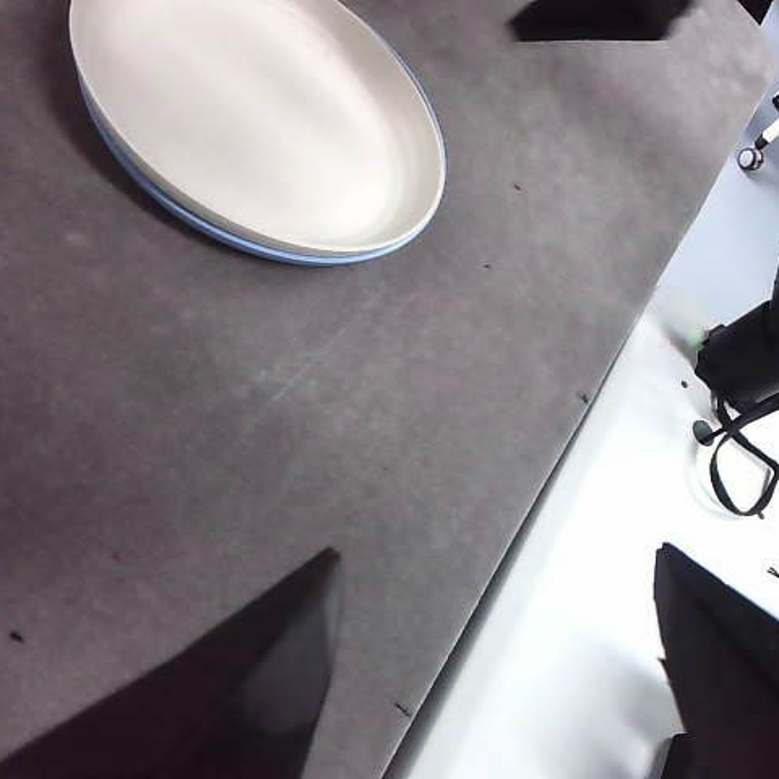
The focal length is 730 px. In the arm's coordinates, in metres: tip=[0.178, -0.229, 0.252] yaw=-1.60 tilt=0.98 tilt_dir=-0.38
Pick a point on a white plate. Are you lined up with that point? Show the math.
White plate: pixel (262, 122)
Where the gripper would land if lowered straight down: (241, 726)
Gap right in the image: about -0.046 m, after correcting for the viewing angle (in raw pixels, the point is right of the landing spot)
Gap up in the image: about 0.309 m
Image right, in the arm's axes = (cos(yaw), sin(yaw)) = (cos(-1.60), sin(-1.60)) = (-0.029, -1.000)
Image up, in the arm's axes = (-sin(yaw), cos(yaw)) = (1.000, -0.029)
Move = gap right * image right + gap up * image up = -0.046 * (-0.029, -1.000) + 0.309 * (1.000, -0.029) = (0.310, 0.037) m
New position = tip + move = (0.178, -0.229) + (0.310, 0.037) = (0.488, -0.192) m
Length of the move = sqrt(0.310^2 + 0.037^2) = 0.312 m
Lined up (within 0.02 m)? 0.312 >= 0.02, so no
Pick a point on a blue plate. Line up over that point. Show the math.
Blue plate: pixel (318, 255)
Where the gripper would land if lowered straight down: (241, 726)
Gap right in the image: about -0.004 m
Gap up in the image: about 0.225 m
Image right, in the arm's axes = (cos(yaw), sin(yaw)) = (cos(-1.60), sin(-1.60)) = (-0.029, -1.000)
Image up, in the arm's axes = (-sin(yaw), cos(yaw)) = (1.000, -0.029)
Move = gap right * image right + gap up * image up = -0.004 * (-0.029, -1.000) + 0.225 * (1.000, -0.029) = (0.225, -0.003) m
New position = tip + move = (0.178, -0.229) + (0.225, -0.003) = (0.403, -0.232) m
Length of the move = sqrt(0.225^2 + (-0.003)^2) = 0.225 m
Lined up before the move (within 0.02 m)? 0.225 >= 0.02, so no
